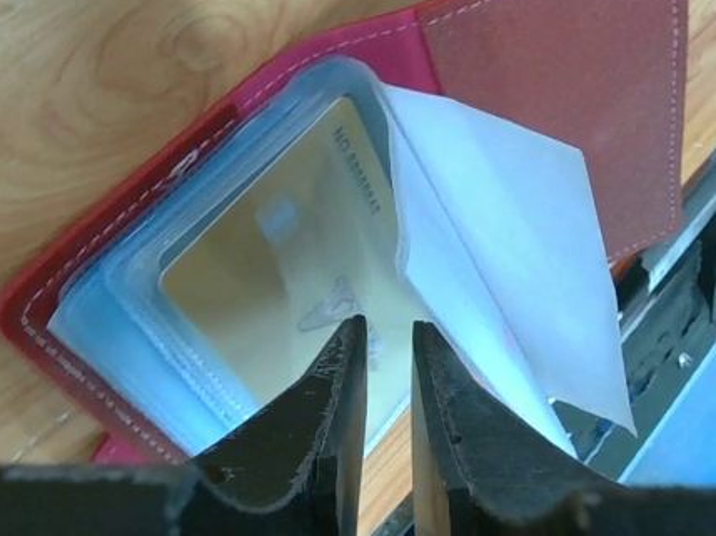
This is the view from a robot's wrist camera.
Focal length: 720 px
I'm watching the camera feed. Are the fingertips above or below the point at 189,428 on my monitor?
In the picture, the fingertips are above the point at 189,428.
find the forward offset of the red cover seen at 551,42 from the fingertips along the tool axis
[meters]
Approx. 0.050 meters.
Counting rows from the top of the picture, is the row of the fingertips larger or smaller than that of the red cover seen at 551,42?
The row number is larger for the fingertips.
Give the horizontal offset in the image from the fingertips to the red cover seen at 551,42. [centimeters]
3.4 centimeters to the right, more or less.
